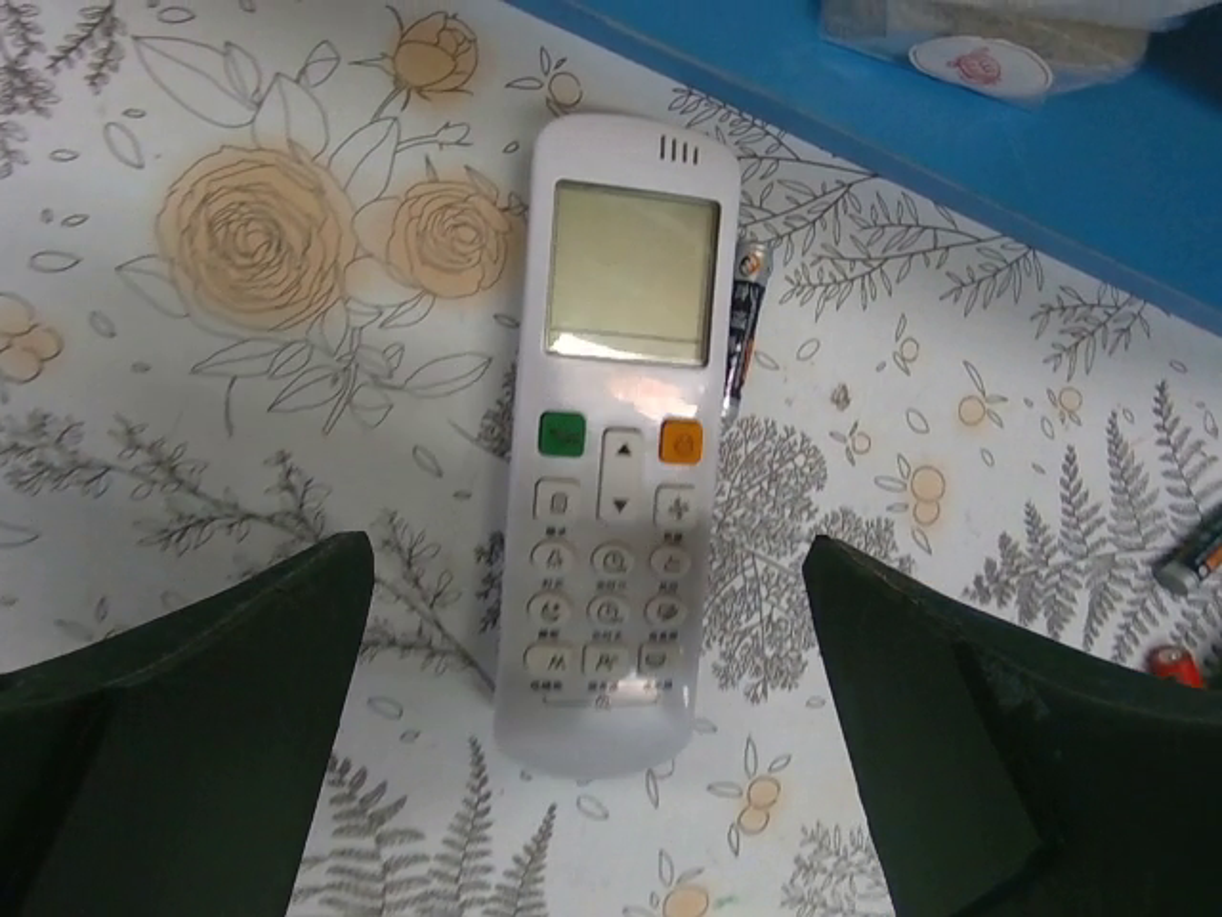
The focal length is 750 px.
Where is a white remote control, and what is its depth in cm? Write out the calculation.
Location: (634, 199)
Edge pixels: (587, 777), (640, 122)
Size in pixels = √((640 − 587)² + (777 − 122)²) = 657 px
Real size ≈ 14.6 cm
Distance = focal length × real size ÷ size in pixels = 750 × 14.6 ÷ 657 = 16.7 cm
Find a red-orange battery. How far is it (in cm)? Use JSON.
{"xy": [1173, 663], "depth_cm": 22.4}
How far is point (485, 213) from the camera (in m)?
0.170
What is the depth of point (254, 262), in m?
0.160
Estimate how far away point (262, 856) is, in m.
0.104
